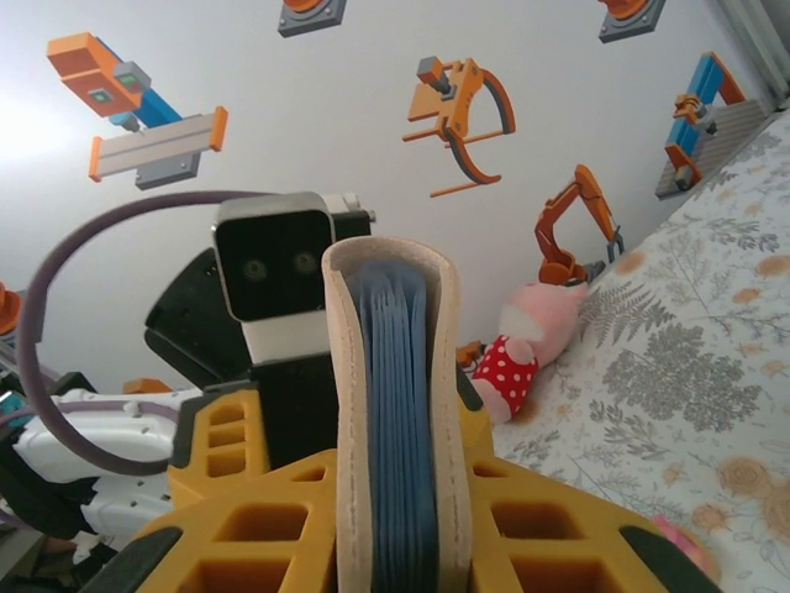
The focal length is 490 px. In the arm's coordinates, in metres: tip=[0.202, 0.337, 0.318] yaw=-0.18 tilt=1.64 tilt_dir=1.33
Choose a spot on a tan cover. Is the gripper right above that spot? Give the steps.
Tan cover: at (343, 258)
Where the gripper would land: below the picture
Error right in the picture ≈ 0.020 m
Error up in the picture ≈ 0.010 m
Picture right, in the arm's axes = (cos(yaw), sin(yaw)) = (cos(-0.18), sin(-0.18)) = (0.984, -0.179)
Picture up, in the arm's axes = (-sin(yaw), cos(yaw)) = (0.179, 0.984)
Move = error right × picture right + error up × picture up = 0.020 × (0.984, -0.179) + 0.010 × (0.179, 0.984) = (0.021, 0.006) m
Goal = tip + move = (0.202, 0.337) + (0.021, 0.006) = (0.223, 0.343) m
Length of the move = √(0.021² + 0.006²) = 0.022 m
Lined up (within 0.02 m)? 0.022 ≥ 0.02, so no
